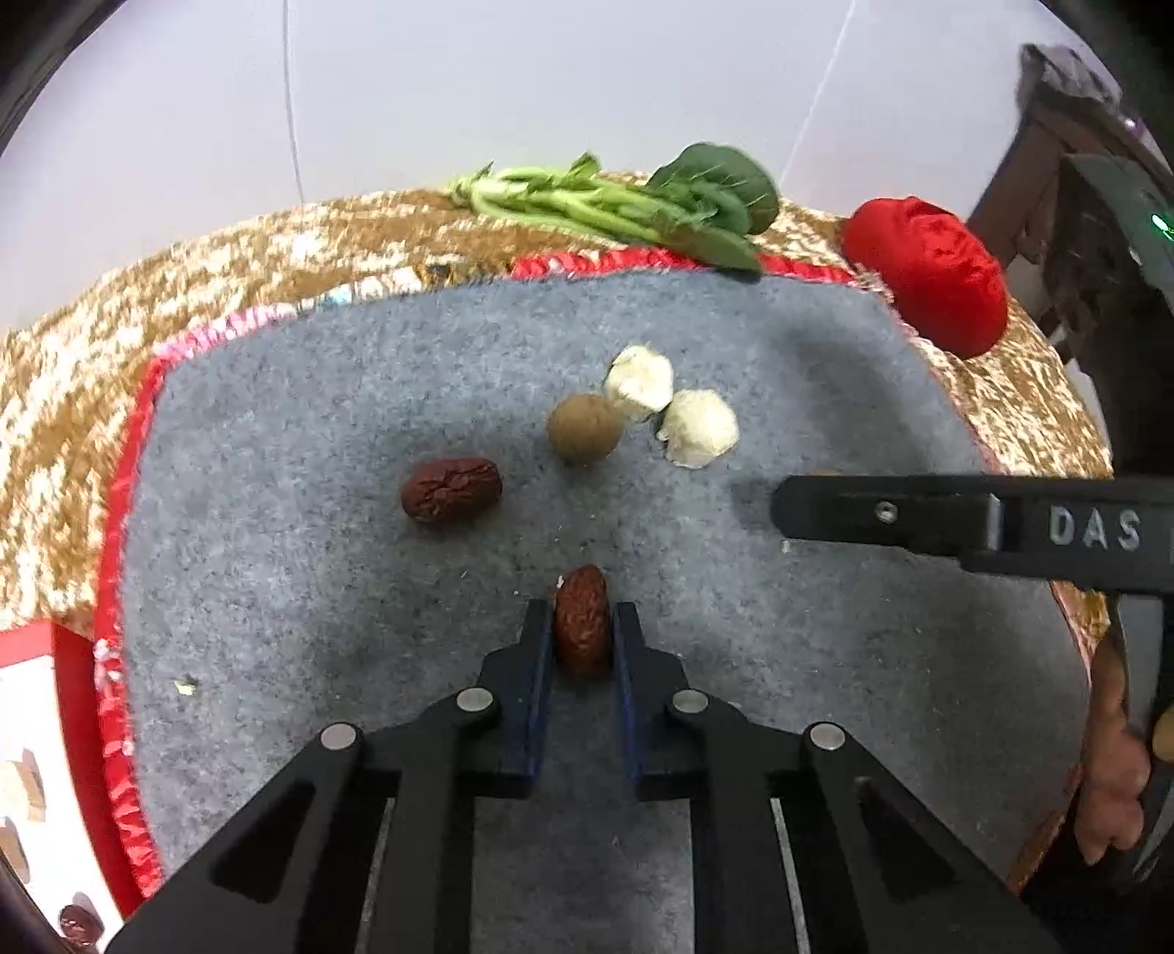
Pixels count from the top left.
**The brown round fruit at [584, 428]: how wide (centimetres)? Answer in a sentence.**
A gripper closing on the brown round fruit at [584, 428] needs an opening of about 2.2 cm.

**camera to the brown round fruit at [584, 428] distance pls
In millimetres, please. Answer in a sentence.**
The brown round fruit at [584, 428] is at a depth of 135 mm.

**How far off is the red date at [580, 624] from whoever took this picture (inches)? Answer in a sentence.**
From the lens, the red date at [580, 624] is about 4.4 in away.

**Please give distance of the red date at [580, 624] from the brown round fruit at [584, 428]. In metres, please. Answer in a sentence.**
distance from the red date at [580, 624] to the brown round fruit at [584, 428] is roughly 0.058 m

